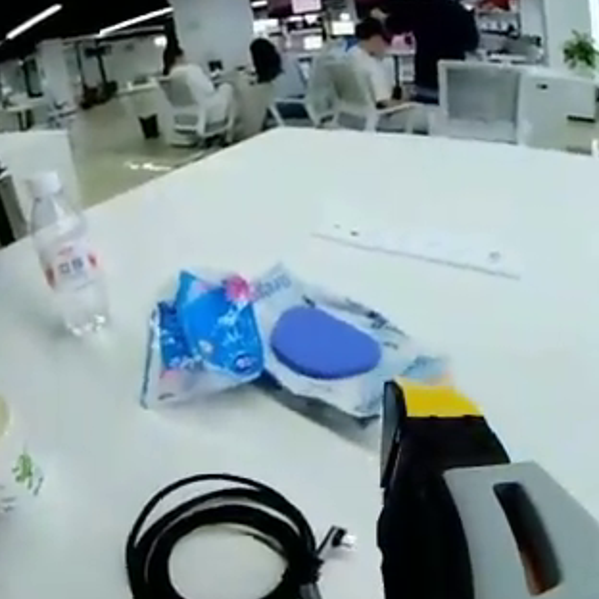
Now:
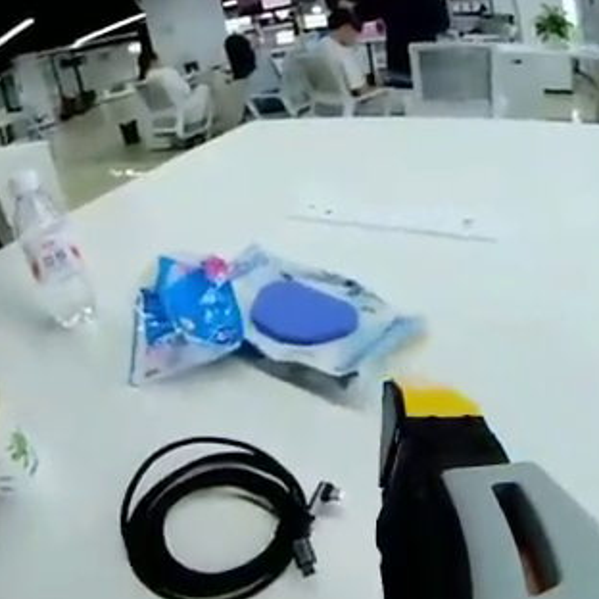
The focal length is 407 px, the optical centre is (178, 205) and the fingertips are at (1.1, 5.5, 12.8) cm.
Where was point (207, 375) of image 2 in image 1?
[222, 402]
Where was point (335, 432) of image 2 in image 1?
[348, 472]
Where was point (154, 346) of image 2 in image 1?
[170, 368]
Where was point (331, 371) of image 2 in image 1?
[351, 411]
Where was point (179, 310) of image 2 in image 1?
[198, 331]
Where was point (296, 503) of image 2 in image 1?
[306, 548]
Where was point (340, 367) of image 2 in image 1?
[361, 407]
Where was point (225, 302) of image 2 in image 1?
[246, 326]
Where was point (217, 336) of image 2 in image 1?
[237, 363]
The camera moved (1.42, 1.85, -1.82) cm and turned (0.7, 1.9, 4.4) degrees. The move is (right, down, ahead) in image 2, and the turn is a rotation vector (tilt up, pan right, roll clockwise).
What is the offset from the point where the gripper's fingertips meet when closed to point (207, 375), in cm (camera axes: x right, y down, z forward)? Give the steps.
Same point in image 1: (222, 402)
Lens distortion: too large to triangulate
Depth ≈ 31.8 cm
Right of the camera ≈ 2.4 cm
Down from the camera ≈ 14.3 cm
From the fingertips = (right, down, depth) − fingertips = (2.4, 14.3, 31.8) − (1.1, 5.5, 12.8) = (1.3, 8.8, 19.0) cm
Would the fingertips close on that exact spot? no
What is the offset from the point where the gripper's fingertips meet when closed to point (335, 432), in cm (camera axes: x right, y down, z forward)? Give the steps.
Same point in image 1: (348, 472)
Lens distortion: too large to triangulate
Depth ≈ 23.0 cm
Right of the camera ≈ 10.6 cm
Down from the camera ≈ 15.5 cm
From the fingertips = (right, down, depth) − fingertips = (10.6, 15.5, 23.0) − (1.1, 5.5, 12.8) = (9.5, 10.0, 10.2) cm
Would the fingertips close on that exact spot? no
